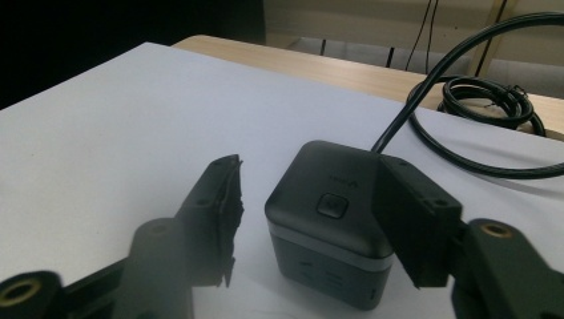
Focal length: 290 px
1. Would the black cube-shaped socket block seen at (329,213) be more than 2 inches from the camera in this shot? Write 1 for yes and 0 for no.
1
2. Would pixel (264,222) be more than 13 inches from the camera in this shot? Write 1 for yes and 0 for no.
0
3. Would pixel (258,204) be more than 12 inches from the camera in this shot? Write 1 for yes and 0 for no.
0
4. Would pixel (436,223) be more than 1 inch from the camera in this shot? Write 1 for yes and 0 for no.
1
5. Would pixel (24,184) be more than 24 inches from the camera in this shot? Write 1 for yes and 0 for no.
0
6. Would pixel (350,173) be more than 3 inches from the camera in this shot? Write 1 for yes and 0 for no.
1
